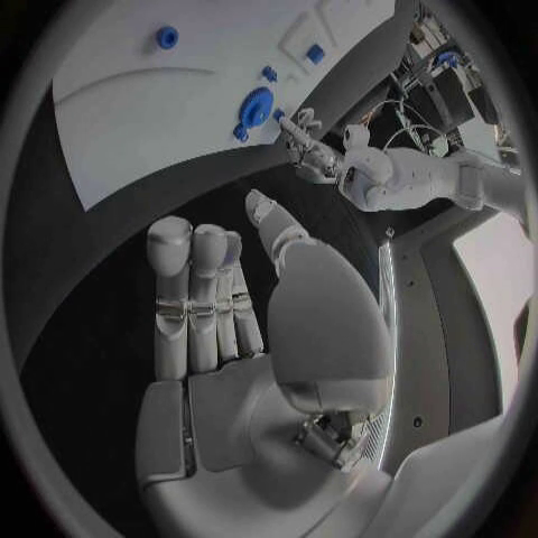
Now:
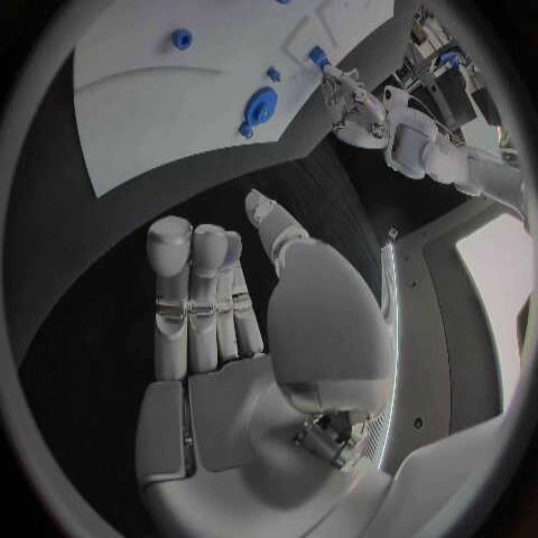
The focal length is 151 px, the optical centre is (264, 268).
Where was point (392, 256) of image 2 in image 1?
[390, 255]
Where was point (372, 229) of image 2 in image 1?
[370, 228]
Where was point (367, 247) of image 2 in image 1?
[364, 246]
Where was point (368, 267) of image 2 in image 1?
[366, 267]
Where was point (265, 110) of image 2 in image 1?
[260, 111]
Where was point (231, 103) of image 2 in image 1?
[225, 105]
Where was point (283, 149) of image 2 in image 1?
[280, 151]
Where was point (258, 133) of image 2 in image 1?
[253, 136]
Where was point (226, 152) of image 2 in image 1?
[222, 156]
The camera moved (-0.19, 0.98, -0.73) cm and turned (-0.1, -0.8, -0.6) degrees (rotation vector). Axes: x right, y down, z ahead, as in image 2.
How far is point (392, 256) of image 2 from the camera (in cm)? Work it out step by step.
Same point in image 1: (390, 255)
Lens distortion: too large to triangulate
Depth ≈ 182.5 cm
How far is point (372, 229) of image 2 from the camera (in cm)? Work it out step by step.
Same point in image 1: (370, 228)
Lens distortion: too large to triangulate
Depth ≈ 208.3 cm
